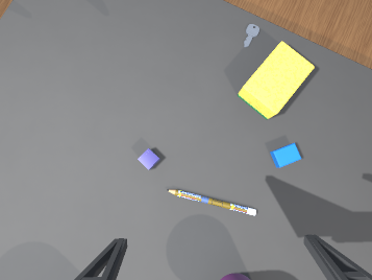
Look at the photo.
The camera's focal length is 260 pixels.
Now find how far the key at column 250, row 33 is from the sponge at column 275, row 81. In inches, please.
3.7 inches
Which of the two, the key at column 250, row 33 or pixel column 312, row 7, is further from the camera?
pixel column 312, row 7
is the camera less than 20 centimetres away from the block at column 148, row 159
no
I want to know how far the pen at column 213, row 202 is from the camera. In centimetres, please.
33.9 centimetres
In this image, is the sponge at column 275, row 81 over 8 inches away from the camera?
yes
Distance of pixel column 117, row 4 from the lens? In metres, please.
0.378 metres
